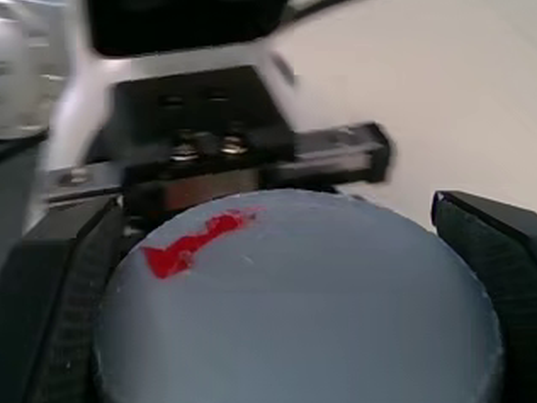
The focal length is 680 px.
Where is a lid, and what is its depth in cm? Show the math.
Position in the image: (293, 327)
Edge pixels: (97, 377), (502, 377)
Span in the image = 502 − 97 = 405 px
Physical span ≈ 4.4 cm
Depth = focal length × physical span / span in the image = 680 × 4.4 / 405 = 7.4 cm
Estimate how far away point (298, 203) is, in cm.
9.5
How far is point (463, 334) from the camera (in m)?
0.074
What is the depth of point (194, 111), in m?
0.149
